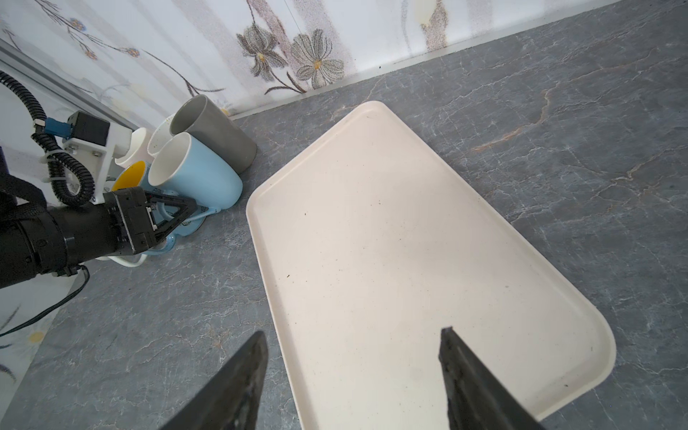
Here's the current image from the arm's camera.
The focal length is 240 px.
Estimate depth: the grey mug at column 219, row 138.
(A) 84 cm
(B) 9 cm
(C) 19 cm
(D) 40 cm
Answer:
(D)
Estimate depth: the surface at column 464, row 155.
(A) 61 cm
(B) 29 cm
(C) 87 cm
(D) 42 cm
Answer:
(B)
Estimate depth: the surface at column 230, row 319.
(A) 22 cm
(B) 14 cm
(C) 52 cm
(D) 34 cm
Answer:
(D)
Estimate depth: the surface at column 330, row 397.
(A) 15 cm
(B) 9 cm
(C) 25 cm
Answer:
(C)
Estimate depth: the surface at column 537, row 162.
(A) 15 cm
(B) 26 cm
Answer:
(B)
Estimate depth: the surface at column 452, row 21.
(A) 36 cm
(B) 17 cm
Answer:
(A)
Quick one: depth of the surface at column 562, row 289?
(A) 43 cm
(B) 20 cm
Answer:
(B)
